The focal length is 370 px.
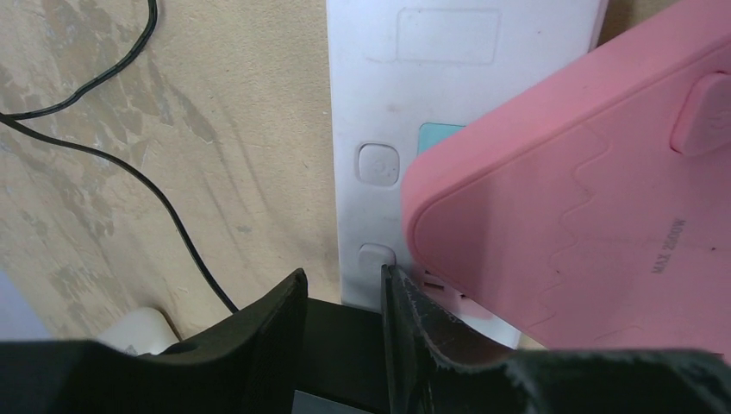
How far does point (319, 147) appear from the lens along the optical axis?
0.172m

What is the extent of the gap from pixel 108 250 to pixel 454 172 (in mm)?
293

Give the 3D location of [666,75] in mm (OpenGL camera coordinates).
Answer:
(56, 26, -70)

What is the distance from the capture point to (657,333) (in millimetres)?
100

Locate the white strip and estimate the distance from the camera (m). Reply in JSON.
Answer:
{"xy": [378, 103], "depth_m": 0.115}

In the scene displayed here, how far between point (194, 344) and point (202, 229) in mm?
168

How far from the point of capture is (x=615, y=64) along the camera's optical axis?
7.8cm

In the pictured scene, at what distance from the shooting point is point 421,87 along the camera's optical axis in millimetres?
109

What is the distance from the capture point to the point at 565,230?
8.8 cm

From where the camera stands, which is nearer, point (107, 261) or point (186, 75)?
point (186, 75)

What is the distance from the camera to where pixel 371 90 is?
115 mm

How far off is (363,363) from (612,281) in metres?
0.080

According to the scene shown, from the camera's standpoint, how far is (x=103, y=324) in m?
0.339

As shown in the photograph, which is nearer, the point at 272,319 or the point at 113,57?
the point at 272,319

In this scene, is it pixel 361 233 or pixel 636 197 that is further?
pixel 361 233

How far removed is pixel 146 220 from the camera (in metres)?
0.243

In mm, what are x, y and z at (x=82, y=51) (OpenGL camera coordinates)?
(-155, 85, -197)

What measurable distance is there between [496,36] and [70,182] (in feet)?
0.959
